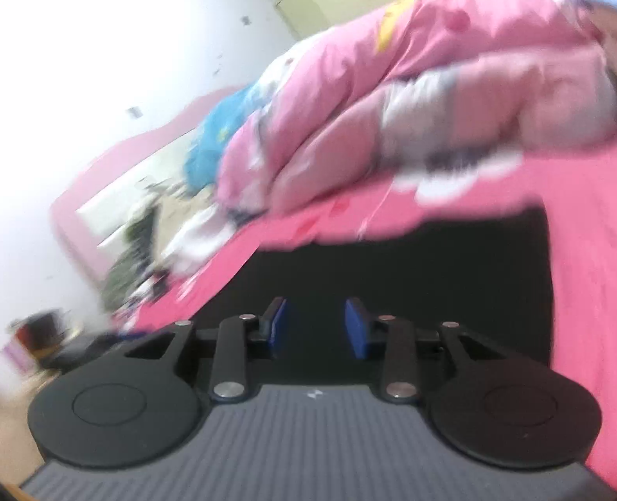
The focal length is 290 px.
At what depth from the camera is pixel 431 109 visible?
0.363m

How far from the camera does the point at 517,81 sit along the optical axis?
0.254m

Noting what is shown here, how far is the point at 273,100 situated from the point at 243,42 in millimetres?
1705

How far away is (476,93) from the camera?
304mm

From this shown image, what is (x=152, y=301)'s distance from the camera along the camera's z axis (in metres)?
0.682

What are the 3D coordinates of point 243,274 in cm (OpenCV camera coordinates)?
(-11.2, 4.2, 49.5)

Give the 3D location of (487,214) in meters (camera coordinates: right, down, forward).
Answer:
(0.190, -0.036, 0.266)

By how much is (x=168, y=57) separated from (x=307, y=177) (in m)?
1.473

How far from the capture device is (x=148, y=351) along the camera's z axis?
0.233 ft

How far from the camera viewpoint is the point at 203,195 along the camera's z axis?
856 mm

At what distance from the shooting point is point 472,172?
0.363 metres

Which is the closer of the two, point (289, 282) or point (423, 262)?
point (423, 262)

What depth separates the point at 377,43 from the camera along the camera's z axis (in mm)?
385

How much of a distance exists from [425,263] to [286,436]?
0.808 feet

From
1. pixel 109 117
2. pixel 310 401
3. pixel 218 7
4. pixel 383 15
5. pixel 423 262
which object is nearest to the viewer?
pixel 310 401

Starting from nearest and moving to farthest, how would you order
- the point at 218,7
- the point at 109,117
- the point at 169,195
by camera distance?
the point at 169,195
the point at 109,117
the point at 218,7

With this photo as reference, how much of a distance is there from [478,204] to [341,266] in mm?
183

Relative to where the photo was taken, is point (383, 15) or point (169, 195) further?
point (169, 195)

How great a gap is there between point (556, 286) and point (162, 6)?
2224 millimetres

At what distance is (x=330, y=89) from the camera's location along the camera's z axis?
463mm

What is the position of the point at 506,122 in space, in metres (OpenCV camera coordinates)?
(0.288, -0.184, 0.323)

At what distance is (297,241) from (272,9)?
8.101ft

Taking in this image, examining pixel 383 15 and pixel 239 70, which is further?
pixel 239 70
